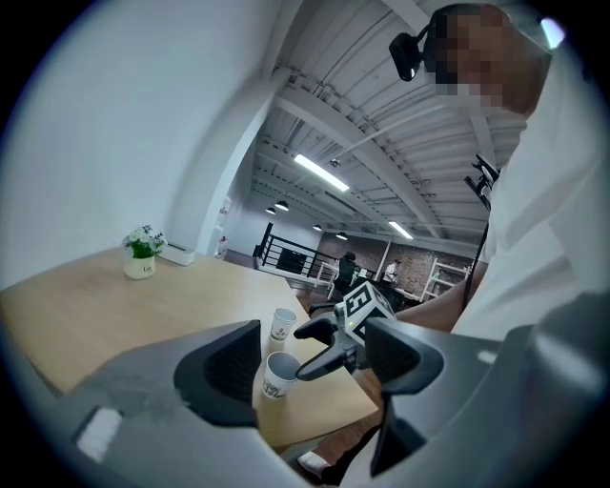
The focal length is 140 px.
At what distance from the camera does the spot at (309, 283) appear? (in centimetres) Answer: Maybe 389.9 centimetres.
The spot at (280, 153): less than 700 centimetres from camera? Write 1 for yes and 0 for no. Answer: 1
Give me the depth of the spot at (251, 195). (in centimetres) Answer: It's about 432.7 centimetres away.
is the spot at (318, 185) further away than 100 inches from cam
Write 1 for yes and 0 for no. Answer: 1
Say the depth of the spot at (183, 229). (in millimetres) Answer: Roughly 1025 millimetres from the viewpoint.
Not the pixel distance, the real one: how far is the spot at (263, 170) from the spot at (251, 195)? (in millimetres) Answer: The distance is about 915 millimetres.
